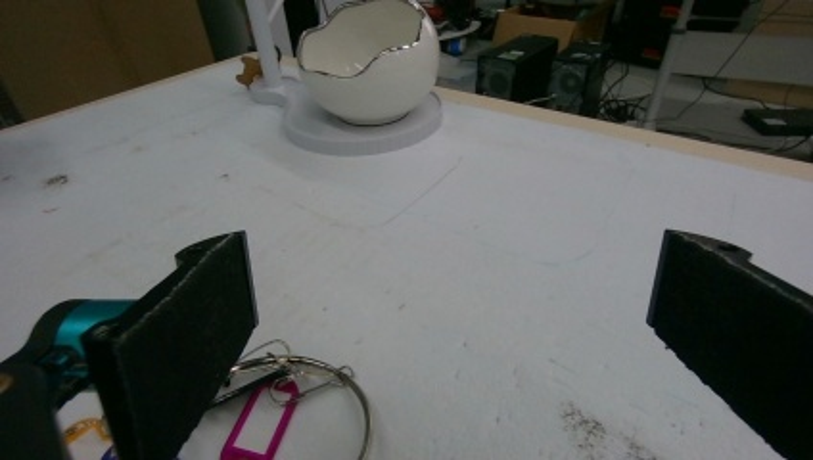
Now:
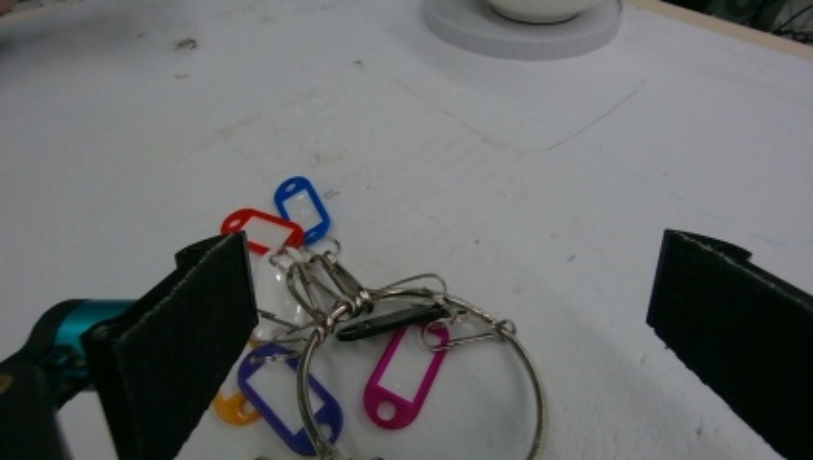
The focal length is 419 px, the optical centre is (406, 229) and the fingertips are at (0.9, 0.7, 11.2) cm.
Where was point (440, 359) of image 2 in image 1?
[290, 411]
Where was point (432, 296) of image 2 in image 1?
[277, 360]
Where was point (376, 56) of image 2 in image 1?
[242, 168]
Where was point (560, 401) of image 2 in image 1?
[391, 422]
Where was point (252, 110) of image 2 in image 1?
[122, 231]
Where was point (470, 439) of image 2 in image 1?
out of view
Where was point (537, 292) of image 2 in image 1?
[374, 339]
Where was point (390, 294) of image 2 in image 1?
[243, 367]
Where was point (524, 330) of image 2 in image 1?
[362, 373]
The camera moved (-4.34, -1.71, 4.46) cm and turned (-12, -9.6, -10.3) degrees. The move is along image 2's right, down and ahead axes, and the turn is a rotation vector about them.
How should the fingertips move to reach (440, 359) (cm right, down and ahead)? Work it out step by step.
Match in image 1: (290, 411)
Lens distortion: small
Corrected for the turn = (290, 411) rotated by (12, 9.6, 10.3) degrees = (347, 295)
Shift in x = 347 - 440 = -93 px
Pixels from centre = 347 - 406 = -59 px
Depth = (focal length × move right - pixels from centre × move ahead) / shift = (419 × (-4.34) - (-59) × 4.46) / (-93) = (-1818.46 - (-263.14)) / (-93) = -1555.32 / (-93) = 16.7 cm
Right of the camera = (x - centre x) × depth / focal length = (440 - 406) × 16.7 / 419 = 1.4 cm
Down from the camera = (y - centre y) × depth / focal length = (359 - 229) × 16.7 / 419 = 5.2 cm
From the fingertips = (right, down, depth) - fingertips = (1.4, 5.2, 16.7) - (0.9, 0.7, 11.2) = (0.5, 4.5, 5.5) cm
Between the fingers? no
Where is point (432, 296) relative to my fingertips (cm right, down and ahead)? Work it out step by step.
Match in image 1: (277, 360)
Lens distortion: small
Corrected for the turn = (277, 360) rotated by (12, 9.6, 10.3) degrees = (342, 249)
Shift in x = 342 - 432 = -90 px
Pixels from centre = 342 - 406 = -64 px
Depth = (focal length × move right - pixels from centre × move ahead) / shift = (419 × (-4.34) - (-64) × 4.46) / (-90) = (-1818.46 - (-285.44)) / (-90) = -1533.02 / (-90) = 17.0 cm
Right of the camera = (x - centre x) × depth / focal length = (432 - 406) × 17.0 / 419 = 1.1 cm
Down from the camera = (y - centre y) × depth / focal length = (296 - 229) × 17.0 / 419 = 2.7 cm
From the fingertips = (right, down, depth) - fingertips = (1.1, 2.7, 17.0) - (0.9, 0.7, 11.2) = (0.2, 2.0, 5.8) cm
Between the fingers? no
